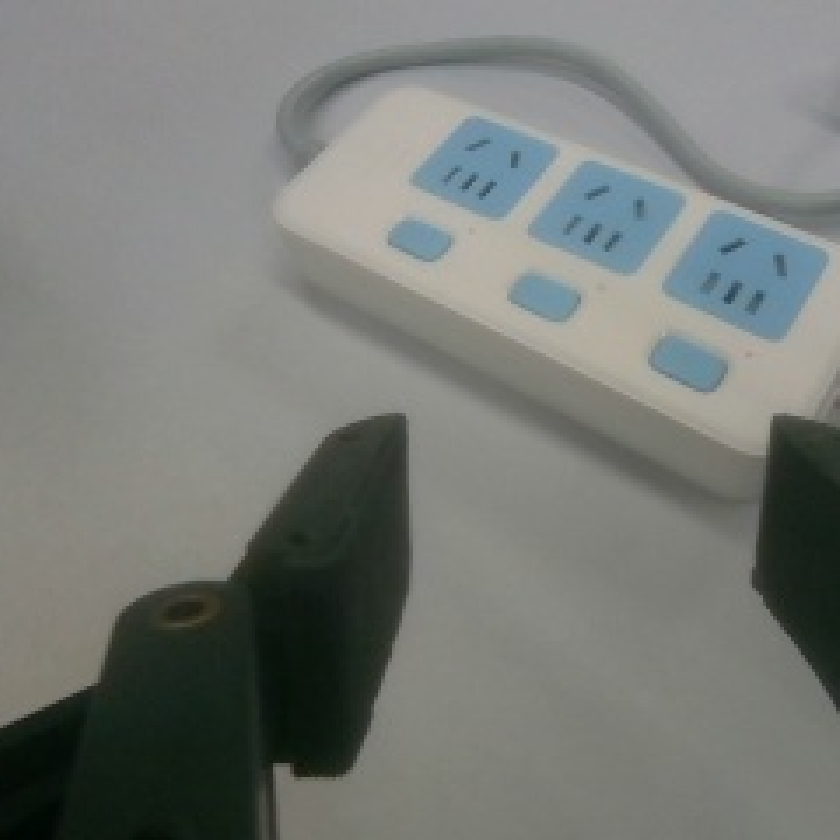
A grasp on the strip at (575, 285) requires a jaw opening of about 7.4 centimeters.
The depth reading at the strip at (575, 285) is 20.5 centimeters.
